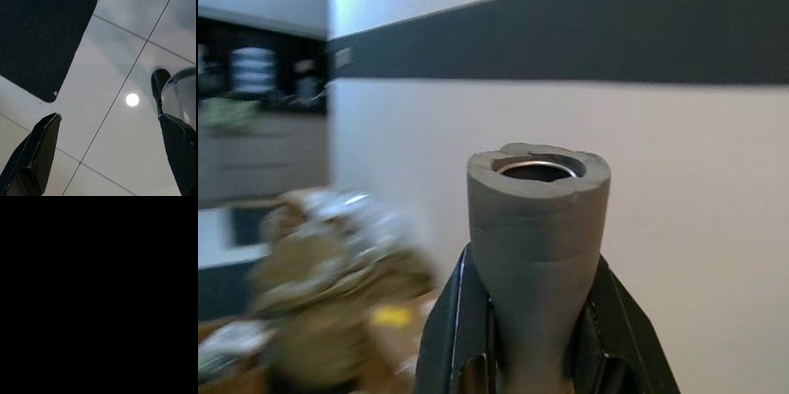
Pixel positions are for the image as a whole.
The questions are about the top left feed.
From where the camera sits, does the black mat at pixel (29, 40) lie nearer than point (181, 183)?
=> no
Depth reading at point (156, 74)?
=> 57.1 centimetres, roughly.
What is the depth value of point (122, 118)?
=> 64.7 centimetres, roughly.
